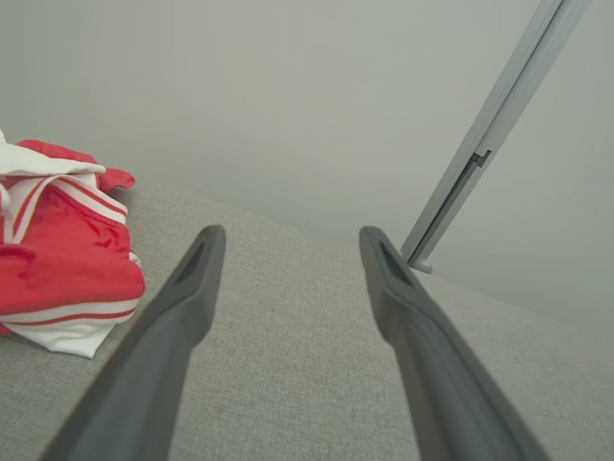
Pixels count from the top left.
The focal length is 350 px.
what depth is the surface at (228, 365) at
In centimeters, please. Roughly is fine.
25 centimeters.
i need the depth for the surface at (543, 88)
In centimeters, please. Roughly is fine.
59 centimeters.
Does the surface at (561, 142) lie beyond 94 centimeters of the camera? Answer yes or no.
No.
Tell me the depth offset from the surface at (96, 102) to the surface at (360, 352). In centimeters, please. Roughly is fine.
-39 centimeters.
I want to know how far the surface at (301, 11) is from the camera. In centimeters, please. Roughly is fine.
58 centimeters.
